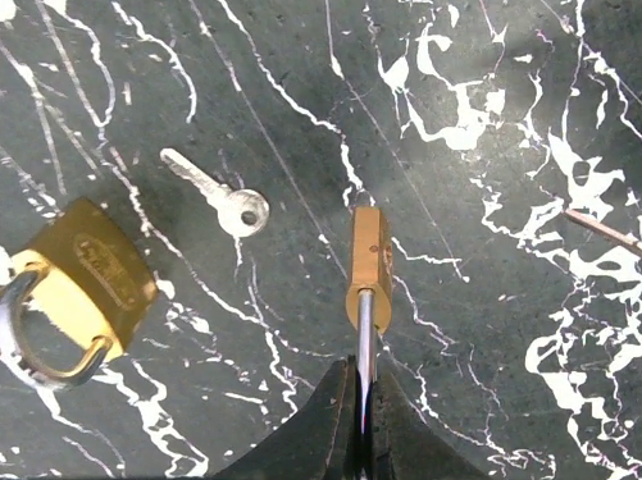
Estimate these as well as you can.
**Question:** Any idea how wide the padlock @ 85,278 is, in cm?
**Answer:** Approx. 4.6 cm

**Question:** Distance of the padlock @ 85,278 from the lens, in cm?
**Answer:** Approx. 18.5 cm

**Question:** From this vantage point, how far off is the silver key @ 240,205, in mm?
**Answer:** Approx. 205 mm

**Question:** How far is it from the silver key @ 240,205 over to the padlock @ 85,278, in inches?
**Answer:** Approx. 2.3 in

